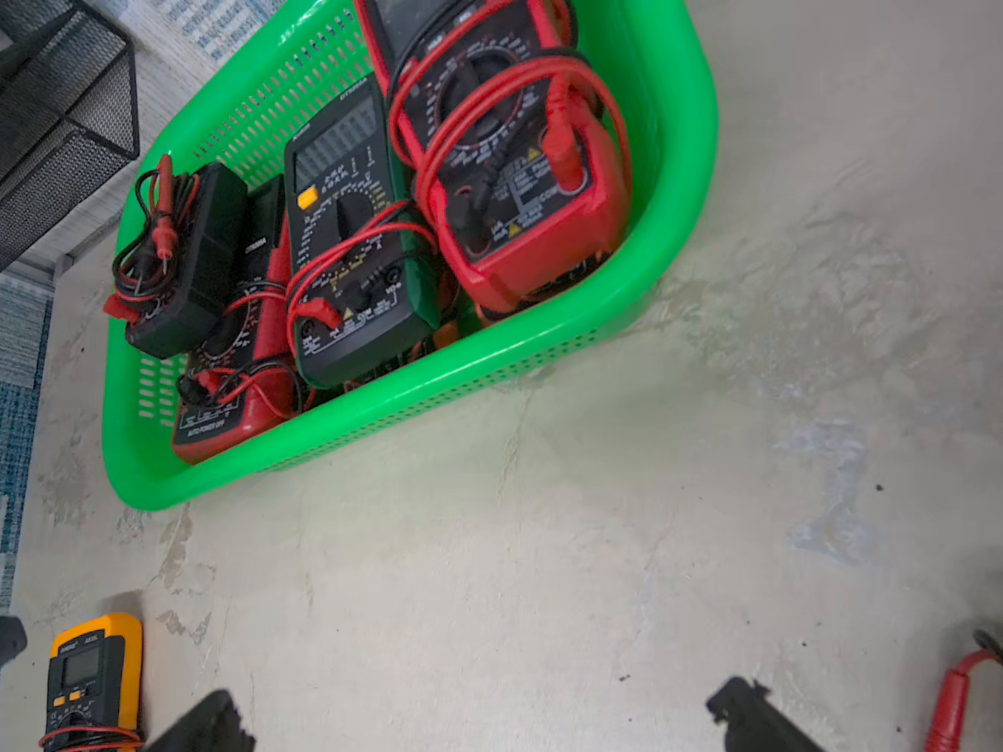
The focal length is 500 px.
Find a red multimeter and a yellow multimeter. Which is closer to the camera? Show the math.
Red multimeter: pixel (496, 94), depth ≈ 18.7 cm
Yellow multimeter: pixel (92, 740), depth ≈ 37.7 cm
Compare the depths: 18.7 < 37.7
Answer: red multimeter
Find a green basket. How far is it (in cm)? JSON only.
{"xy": [304, 57], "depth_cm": 32.4}
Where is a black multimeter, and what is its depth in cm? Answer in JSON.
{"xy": [378, 287], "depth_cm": 24.2}
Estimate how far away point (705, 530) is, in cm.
23.1
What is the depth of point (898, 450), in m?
0.20
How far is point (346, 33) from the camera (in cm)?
31.6
